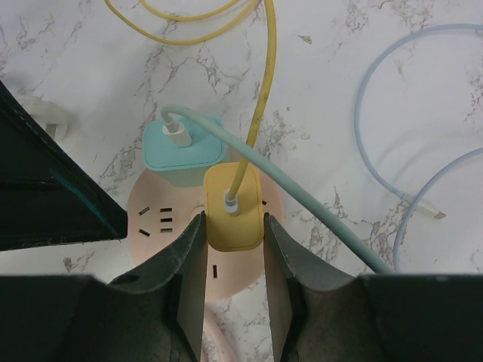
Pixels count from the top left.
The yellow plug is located fourteen millimetres from the end effector's fingertips.
